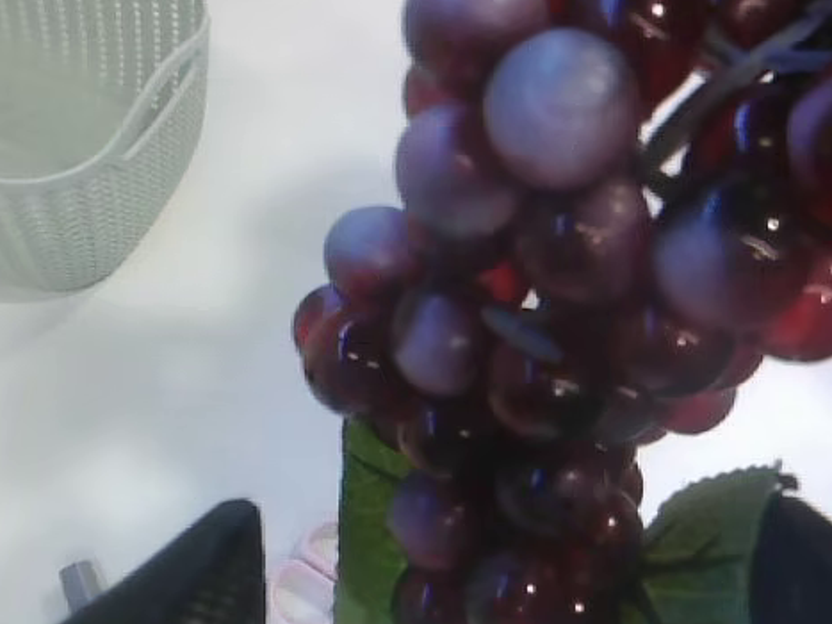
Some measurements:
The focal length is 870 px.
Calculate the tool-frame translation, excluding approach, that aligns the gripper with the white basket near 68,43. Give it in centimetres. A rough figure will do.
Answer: It's 23 cm left and 4 cm up.
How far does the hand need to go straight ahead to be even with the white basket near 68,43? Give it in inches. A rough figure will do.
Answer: 15 in forward.
